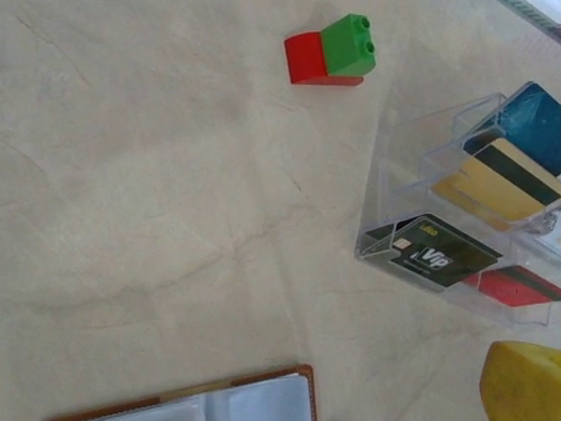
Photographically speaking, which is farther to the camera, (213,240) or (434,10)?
(434,10)

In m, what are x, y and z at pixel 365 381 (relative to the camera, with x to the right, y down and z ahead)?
(0.057, 0.117, 0.348)

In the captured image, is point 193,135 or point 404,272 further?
point 404,272

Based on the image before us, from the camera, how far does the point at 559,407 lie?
0.260 ft

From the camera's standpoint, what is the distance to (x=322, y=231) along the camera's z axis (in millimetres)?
340

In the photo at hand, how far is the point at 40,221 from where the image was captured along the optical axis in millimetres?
231

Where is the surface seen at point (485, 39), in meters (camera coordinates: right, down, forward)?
(0.202, -0.170, 0.497)

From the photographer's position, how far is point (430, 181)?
33.4cm

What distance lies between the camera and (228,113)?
304 mm

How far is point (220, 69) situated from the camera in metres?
0.30

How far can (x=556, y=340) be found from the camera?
1.653 feet

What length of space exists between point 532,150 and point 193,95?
0.22 meters

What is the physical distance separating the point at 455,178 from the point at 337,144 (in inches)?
3.21

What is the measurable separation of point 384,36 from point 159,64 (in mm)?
208

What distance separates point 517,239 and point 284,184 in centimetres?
19.0

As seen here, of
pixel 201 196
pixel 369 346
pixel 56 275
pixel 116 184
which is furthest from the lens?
pixel 369 346

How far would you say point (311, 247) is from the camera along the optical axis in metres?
0.33

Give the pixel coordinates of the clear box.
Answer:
(375,196)
